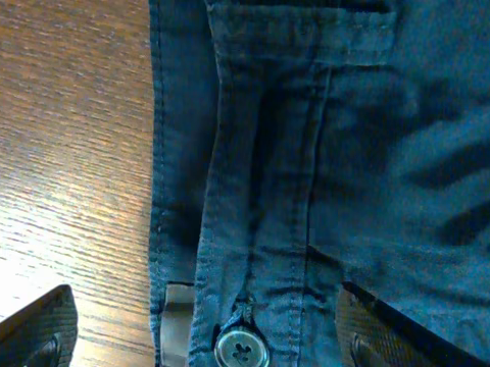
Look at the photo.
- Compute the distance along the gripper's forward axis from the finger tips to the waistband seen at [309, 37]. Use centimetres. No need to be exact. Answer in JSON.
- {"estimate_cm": 3}
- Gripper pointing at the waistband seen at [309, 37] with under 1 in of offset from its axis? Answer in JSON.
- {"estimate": false}
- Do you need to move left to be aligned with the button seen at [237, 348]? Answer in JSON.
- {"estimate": false}
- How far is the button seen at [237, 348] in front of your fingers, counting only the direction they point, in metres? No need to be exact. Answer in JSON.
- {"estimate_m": 0.01}
